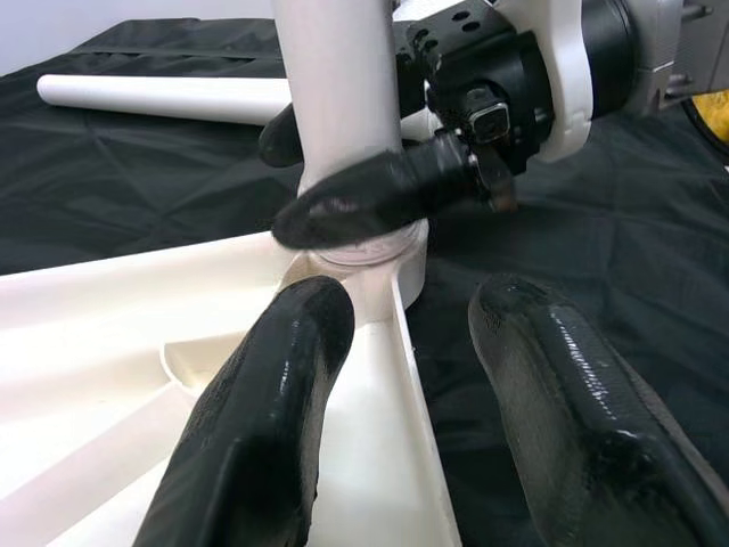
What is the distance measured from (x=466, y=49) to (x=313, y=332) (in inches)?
4.53

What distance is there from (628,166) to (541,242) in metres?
0.089

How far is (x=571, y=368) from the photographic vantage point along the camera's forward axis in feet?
0.211

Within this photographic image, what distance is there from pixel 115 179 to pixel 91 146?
0.225 ft

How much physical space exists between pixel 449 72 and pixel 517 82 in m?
0.022

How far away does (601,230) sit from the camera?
228mm

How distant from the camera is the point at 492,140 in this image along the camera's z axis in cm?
14.9

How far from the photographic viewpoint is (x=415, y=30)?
0.554ft

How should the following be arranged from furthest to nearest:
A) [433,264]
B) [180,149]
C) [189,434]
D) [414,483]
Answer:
1. [180,149]
2. [433,264]
3. [414,483]
4. [189,434]

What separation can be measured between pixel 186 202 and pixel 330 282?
216mm

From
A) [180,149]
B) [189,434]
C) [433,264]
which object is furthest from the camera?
[180,149]

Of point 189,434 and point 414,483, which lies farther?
point 414,483

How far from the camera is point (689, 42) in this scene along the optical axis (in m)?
0.150

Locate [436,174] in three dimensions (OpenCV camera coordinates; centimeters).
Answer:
(2.3, -3.1, 14.7)

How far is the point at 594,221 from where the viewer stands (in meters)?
0.233

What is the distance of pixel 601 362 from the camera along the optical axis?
0.210 ft

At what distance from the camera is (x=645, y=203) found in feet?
0.785

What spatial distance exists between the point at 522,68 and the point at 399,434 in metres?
0.124

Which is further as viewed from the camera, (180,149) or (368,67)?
(180,149)

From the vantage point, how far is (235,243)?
19.5 centimetres

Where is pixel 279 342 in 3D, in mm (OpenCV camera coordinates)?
(-12, 10, 69)

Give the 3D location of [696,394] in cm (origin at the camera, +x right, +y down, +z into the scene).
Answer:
(11.7, 4.2, 16.2)

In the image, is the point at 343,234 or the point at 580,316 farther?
the point at 343,234
